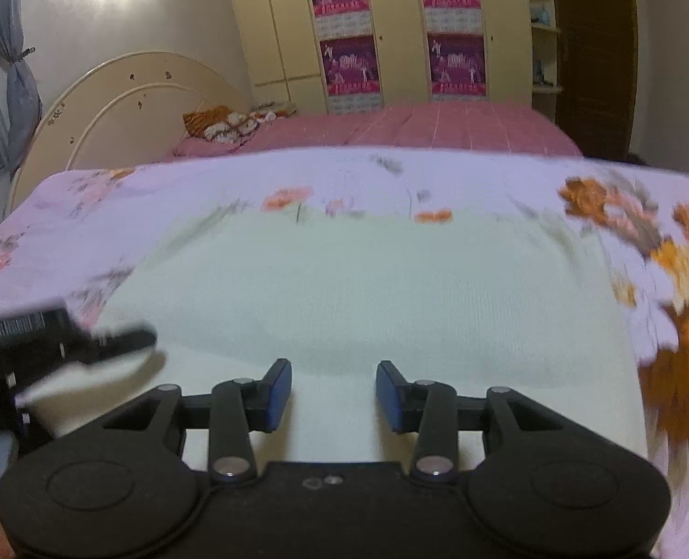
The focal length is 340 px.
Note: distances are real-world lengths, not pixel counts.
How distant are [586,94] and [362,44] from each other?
1883 mm

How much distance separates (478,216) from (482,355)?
0.523ft

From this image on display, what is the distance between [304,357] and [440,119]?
1.536 metres

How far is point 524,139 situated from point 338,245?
1241 millimetres

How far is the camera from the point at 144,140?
1.391 metres

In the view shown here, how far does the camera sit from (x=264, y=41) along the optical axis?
2.069 m

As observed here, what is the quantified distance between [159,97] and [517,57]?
7.351 feet

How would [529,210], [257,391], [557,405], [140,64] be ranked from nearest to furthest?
[257,391] → [557,405] → [529,210] → [140,64]

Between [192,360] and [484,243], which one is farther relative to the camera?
[484,243]

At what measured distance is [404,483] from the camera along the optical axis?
0.171ft

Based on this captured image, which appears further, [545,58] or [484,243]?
[545,58]

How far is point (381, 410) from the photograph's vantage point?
0.167 m

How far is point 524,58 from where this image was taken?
5.761 ft

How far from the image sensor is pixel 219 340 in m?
0.220

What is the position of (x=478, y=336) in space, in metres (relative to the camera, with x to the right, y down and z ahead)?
(0.080, 0.034, 0.192)

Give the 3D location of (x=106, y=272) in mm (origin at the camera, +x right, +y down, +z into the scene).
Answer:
(-268, -9, 323)

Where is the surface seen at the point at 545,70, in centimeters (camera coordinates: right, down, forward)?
(161.9, -169.2, 204.2)

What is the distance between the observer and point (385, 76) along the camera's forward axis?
2.111m

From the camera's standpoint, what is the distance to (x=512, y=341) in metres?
0.184

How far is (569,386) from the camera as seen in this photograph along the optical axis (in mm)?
151

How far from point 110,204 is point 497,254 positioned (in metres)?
0.560

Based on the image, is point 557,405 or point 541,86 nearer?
point 557,405

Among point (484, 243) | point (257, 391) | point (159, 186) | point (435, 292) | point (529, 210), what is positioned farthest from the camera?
point (159, 186)
